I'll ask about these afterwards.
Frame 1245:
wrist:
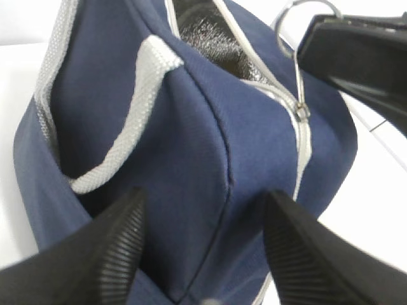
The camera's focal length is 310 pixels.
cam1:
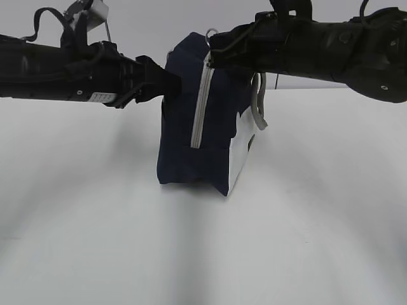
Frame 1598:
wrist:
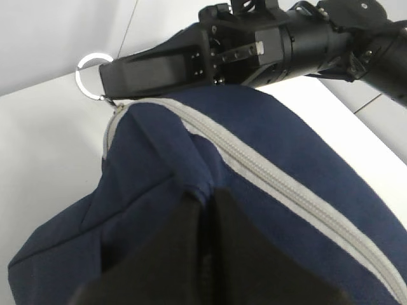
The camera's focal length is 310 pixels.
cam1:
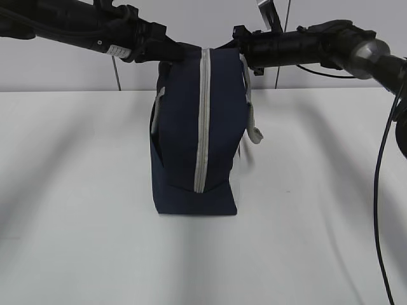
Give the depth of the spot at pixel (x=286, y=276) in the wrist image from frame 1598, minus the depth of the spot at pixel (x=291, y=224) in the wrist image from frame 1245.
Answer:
-0.029 m
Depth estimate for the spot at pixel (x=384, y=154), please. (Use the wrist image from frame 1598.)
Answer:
0.686 m
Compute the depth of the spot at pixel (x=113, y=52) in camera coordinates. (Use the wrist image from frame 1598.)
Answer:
0.467 m
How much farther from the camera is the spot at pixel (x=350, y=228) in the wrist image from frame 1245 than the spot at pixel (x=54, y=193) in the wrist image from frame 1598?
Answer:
0.169 m
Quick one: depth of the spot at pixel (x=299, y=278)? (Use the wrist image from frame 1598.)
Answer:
0.063 m
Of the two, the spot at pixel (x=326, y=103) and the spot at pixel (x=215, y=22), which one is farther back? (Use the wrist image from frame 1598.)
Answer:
The spot at pixel (x=326, y=103)
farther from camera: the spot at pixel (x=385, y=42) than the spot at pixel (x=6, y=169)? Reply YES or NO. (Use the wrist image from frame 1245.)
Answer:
NO
